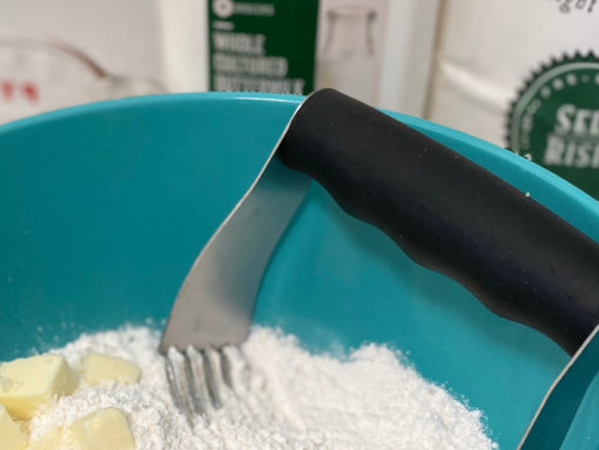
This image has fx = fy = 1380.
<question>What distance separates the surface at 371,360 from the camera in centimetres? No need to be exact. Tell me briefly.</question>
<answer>Depth: 40 centimetres.</answer>
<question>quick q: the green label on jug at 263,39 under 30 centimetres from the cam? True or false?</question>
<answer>False.</answer>
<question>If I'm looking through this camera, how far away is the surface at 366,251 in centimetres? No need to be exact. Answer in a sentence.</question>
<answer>I'd estimate 39 centimetres.</answer>
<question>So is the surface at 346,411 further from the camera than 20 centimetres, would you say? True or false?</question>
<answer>True.</answer>
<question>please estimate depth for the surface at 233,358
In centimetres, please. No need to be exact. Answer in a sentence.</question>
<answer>I'd say 41 centimetres.</answer>
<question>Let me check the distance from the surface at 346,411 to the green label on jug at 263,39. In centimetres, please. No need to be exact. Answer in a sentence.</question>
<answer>My estimate is 12 centimetres.</answer>
